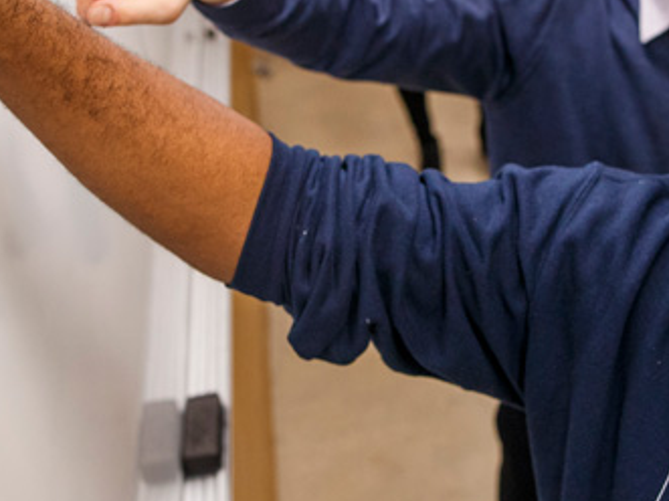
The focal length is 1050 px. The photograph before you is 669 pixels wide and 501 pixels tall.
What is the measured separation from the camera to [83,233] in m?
1.13

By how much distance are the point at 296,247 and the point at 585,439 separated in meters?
0.32

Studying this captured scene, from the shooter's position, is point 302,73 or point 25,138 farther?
point 302,73

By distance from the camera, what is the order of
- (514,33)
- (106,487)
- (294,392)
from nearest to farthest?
(106,487)
(514,33)
(294,392)

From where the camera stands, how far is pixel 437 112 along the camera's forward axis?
3901 millimetres

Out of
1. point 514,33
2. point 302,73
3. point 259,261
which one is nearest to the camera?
point 259,261

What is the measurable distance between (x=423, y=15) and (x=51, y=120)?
0.65 meters

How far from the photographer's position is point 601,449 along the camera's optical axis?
973 mm

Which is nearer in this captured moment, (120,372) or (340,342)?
(340,342)

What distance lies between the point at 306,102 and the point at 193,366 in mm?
2558

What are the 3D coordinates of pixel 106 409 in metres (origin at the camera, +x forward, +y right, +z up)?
(1.12, -0.23, -0.16)

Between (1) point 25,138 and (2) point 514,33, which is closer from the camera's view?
(1) point 25,138

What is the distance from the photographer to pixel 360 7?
1.24 m

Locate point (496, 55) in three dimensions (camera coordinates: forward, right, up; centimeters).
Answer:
(138, 22, 26)

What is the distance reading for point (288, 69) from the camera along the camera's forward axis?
4.22 metres

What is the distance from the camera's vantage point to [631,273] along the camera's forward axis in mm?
946

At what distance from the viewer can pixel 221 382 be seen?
60.8 inches

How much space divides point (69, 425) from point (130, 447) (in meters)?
0.23

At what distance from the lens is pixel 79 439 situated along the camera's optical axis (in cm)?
100

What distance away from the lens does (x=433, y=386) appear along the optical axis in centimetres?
288

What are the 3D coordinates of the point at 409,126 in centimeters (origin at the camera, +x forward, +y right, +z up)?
(381, 28, 46)

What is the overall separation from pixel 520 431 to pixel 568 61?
1.75ft

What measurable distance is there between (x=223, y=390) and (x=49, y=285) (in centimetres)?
59
